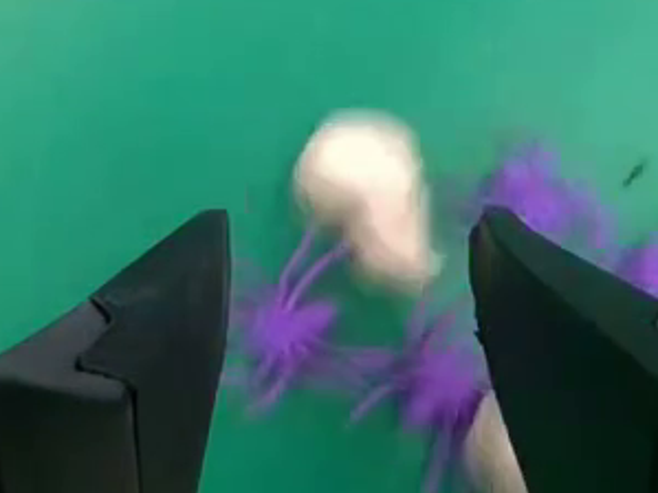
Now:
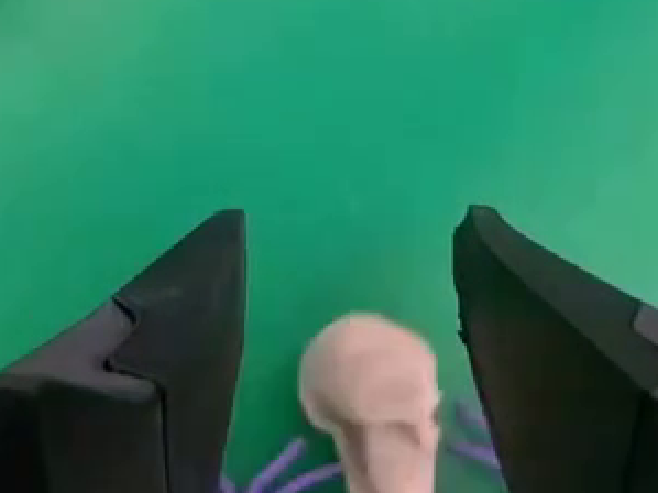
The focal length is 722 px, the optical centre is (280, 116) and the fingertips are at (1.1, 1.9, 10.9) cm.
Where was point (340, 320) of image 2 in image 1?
[326, 121]
